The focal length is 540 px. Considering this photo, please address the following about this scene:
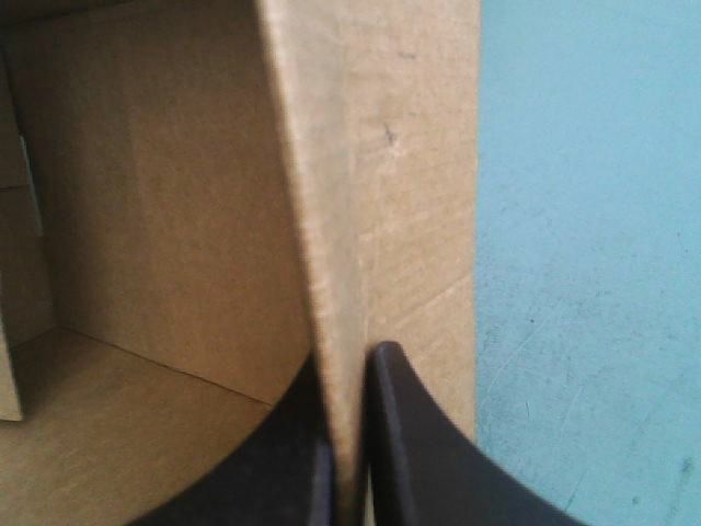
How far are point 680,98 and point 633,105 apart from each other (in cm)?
3.3

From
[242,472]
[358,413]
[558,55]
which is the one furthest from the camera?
[558,55]

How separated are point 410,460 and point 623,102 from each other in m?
0.397

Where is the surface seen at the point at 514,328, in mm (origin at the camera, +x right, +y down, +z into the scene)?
(108, 59, 356)

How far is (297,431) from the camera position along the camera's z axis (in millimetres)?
82

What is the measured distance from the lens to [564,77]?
1.337ft

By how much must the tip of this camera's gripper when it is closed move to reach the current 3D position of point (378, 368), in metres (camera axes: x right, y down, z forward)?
(0.004, -0.007, -0.019)

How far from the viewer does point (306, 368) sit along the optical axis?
0.103 meters

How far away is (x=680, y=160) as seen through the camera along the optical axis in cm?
38.0

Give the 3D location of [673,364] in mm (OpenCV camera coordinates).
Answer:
(203, 79, 342)

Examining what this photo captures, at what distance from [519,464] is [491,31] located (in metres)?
0.313

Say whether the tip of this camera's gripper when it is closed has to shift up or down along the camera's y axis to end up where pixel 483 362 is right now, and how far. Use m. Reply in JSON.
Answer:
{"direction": "down", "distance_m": 0.048}

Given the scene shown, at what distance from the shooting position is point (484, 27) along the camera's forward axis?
1.401ft

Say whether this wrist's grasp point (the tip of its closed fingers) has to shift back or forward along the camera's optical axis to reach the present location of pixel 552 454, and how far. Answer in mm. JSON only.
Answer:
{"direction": "forward", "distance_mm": 210}

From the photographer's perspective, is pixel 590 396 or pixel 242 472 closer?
pixel 242 472

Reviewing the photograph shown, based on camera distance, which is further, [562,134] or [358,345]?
[562,134]

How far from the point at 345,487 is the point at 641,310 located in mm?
326

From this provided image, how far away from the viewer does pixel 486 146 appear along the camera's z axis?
0.396m

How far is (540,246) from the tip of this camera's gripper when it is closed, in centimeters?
28.2

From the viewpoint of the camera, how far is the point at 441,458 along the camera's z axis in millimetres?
75

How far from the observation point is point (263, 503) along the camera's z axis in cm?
6.3

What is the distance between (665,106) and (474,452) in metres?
0.398

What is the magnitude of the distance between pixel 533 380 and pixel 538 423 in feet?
0.084

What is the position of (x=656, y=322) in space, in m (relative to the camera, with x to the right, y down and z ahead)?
(0.197, 0.055, 0.350)

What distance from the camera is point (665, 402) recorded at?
0.336 meters

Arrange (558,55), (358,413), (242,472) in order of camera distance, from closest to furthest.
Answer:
1. (242,472)
2. (358,413)
3. (558,55)

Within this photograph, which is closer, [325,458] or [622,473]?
[325,458]
